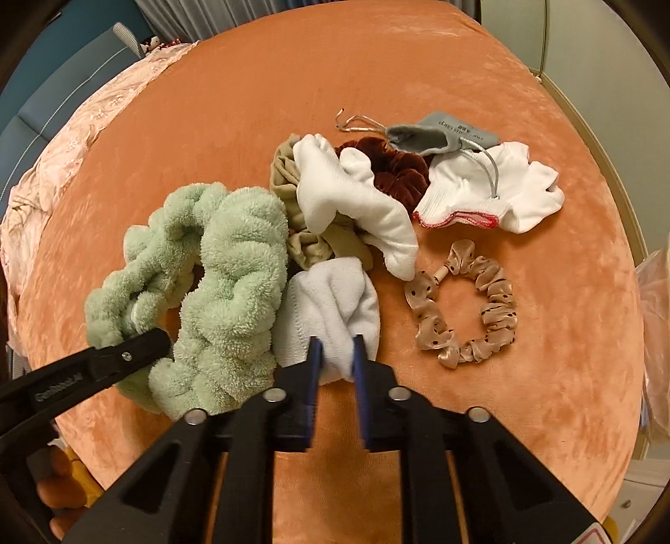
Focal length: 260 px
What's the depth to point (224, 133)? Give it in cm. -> 28 cm.
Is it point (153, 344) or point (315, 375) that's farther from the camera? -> Point (153, 344).
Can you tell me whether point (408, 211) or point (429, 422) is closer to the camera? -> Point (429, 422).
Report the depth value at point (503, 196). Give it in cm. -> 15 cm.
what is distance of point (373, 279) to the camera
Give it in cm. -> 17 cm.
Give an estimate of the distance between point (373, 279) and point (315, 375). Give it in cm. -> 9 cm.
